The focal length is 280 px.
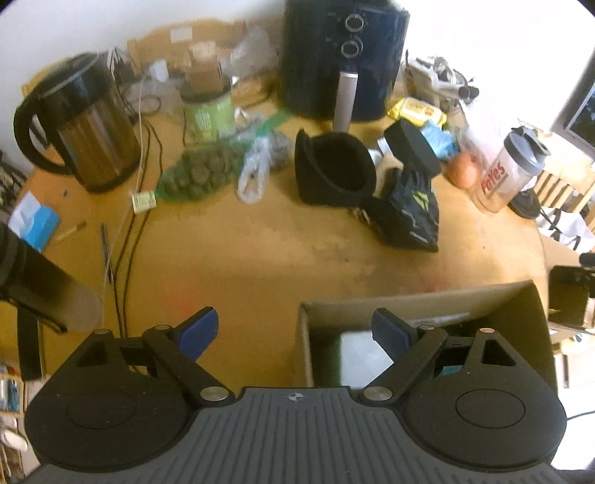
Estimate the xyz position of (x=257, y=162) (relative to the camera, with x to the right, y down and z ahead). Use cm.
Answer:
(-6.3, -14.1, 45.0)

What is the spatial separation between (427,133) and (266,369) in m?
0.536

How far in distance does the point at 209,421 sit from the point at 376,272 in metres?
0.368

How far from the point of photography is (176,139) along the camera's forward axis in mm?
508

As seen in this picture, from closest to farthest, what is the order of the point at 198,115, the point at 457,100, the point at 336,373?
the point at 336,373
the point at 198,115
the point at 457,100

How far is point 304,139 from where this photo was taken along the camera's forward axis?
14.32 inches

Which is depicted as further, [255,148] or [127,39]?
[127,39]

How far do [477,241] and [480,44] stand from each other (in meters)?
0.713

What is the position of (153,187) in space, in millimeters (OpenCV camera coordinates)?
(-256, -106, 447)

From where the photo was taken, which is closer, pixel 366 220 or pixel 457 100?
pixel 366 220

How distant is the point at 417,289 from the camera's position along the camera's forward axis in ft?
1.248

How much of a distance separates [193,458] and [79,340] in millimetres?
427

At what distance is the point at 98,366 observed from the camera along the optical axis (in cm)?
6.1

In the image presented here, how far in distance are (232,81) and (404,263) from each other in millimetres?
561

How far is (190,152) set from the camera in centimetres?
42.5

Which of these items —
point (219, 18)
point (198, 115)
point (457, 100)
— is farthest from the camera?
point (219, 18)

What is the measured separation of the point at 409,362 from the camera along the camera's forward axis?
0.068m

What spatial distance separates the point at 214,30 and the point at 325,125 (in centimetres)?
49.5

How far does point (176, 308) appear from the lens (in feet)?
1.150

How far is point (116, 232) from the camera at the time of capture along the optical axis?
40.0cm

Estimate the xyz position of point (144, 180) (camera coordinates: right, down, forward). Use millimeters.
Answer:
(-283, -124, 456)

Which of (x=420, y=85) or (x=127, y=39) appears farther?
(x=127, y=39)

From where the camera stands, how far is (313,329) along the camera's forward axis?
0.224 m
